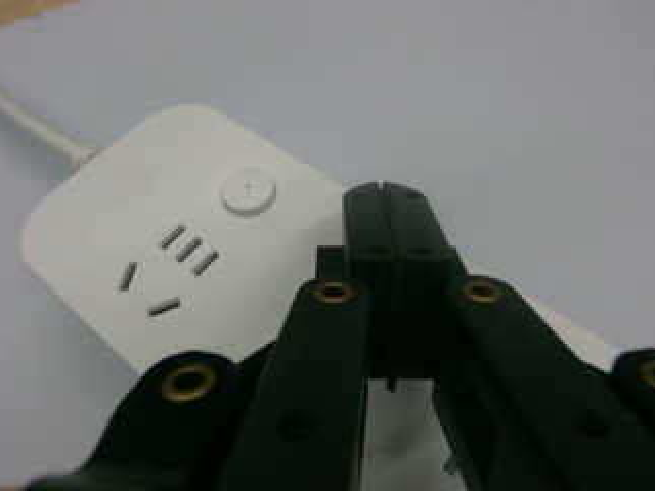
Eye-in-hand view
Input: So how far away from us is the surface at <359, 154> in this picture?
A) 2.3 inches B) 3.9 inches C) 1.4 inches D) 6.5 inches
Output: D)
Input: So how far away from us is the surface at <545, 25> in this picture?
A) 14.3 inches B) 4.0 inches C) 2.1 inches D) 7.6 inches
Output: D)
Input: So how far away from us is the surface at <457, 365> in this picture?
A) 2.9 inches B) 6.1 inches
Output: A)
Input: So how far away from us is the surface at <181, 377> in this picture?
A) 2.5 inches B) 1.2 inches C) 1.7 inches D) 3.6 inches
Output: A)
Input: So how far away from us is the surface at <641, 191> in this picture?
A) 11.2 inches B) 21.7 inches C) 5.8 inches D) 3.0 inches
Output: C)
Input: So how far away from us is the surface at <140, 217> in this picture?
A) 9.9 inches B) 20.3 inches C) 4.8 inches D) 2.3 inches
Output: C)
